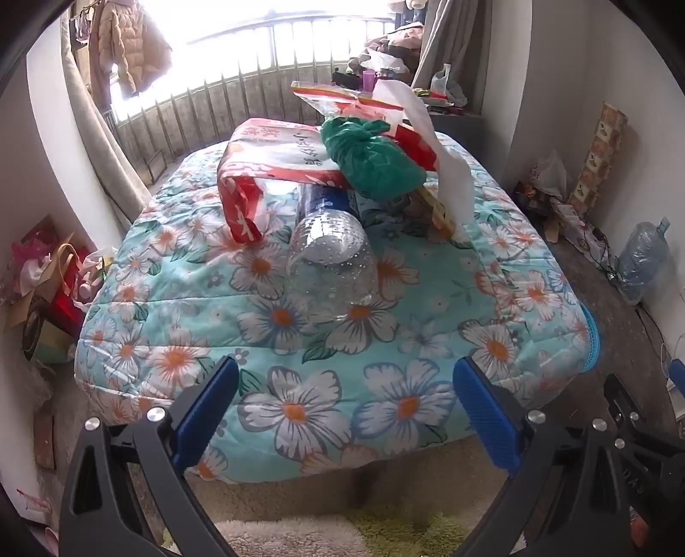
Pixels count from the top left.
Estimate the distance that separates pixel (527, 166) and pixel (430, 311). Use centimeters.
It's about 148.2 cm.
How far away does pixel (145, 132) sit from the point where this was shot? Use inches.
I'd estimate 59.1 in.
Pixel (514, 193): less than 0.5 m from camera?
no
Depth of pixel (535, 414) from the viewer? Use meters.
Somewhere near 0.060 m.
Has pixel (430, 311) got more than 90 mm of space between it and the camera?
yes
